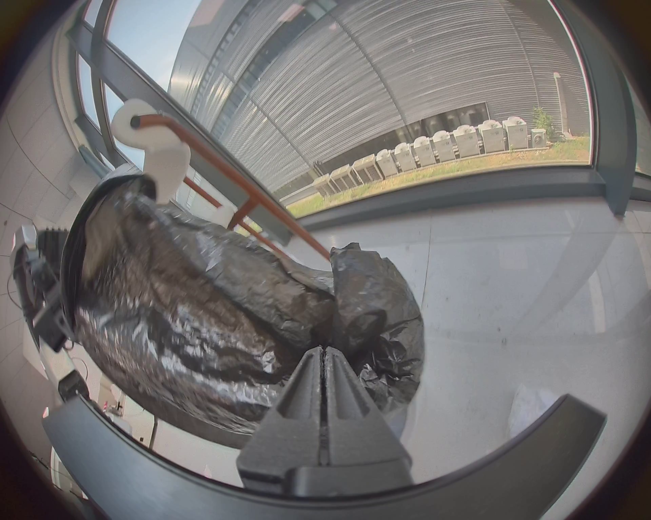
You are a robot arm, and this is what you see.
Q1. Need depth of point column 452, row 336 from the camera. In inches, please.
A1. Around 12.3 inches

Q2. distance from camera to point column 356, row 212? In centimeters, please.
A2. Around 71.6 centimeters

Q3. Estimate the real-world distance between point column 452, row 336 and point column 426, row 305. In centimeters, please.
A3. Around 10.0 centimeters

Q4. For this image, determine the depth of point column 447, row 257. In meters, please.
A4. Around 0.423 meters

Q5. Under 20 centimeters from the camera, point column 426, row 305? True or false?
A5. False

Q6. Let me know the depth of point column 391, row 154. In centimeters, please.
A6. Around 55.2 centimeters

